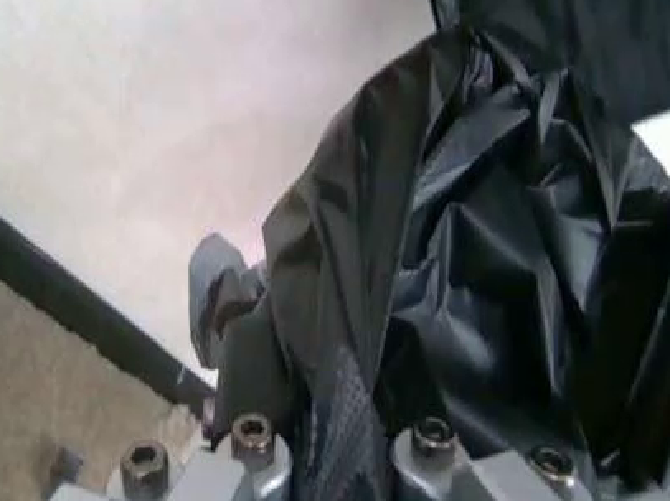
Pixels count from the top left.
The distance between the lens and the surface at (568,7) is 26.8 centimeters.
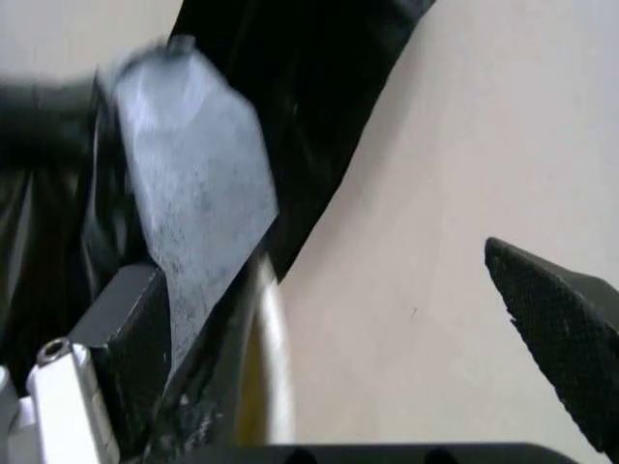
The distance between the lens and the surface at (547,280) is 8.6 centimeters.
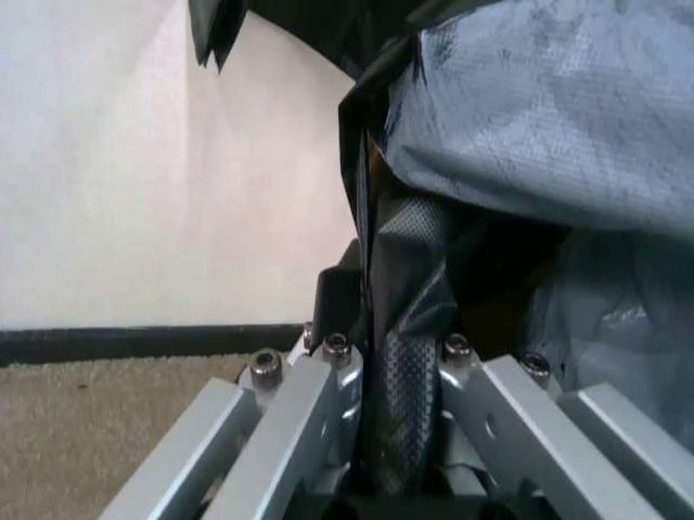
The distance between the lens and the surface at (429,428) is 9.0 centimeters.
